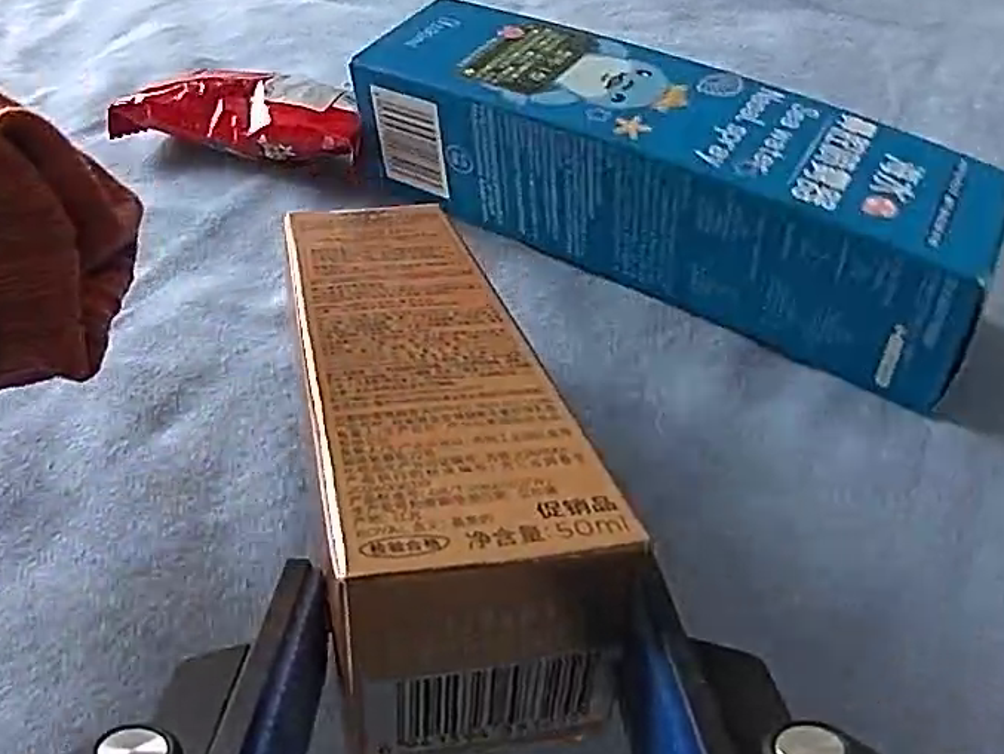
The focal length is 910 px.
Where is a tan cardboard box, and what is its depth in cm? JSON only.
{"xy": [482, 545], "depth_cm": 10.1}
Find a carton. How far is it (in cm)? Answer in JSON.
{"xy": [779, 217], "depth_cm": 19.2}
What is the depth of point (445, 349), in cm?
14.1
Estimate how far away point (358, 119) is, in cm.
26.4
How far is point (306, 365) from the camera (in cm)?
14.0
